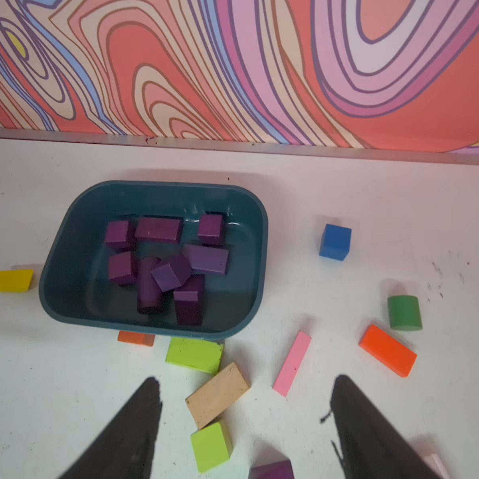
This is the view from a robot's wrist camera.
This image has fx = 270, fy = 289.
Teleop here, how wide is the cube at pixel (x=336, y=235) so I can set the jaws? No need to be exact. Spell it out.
three centimetres
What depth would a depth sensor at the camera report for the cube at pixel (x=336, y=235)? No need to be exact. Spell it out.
thirty-two centimetres
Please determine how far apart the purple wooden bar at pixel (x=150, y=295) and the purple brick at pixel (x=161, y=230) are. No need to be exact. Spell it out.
nine centimetres
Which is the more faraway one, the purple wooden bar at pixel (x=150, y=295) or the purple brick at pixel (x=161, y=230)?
the purple brick
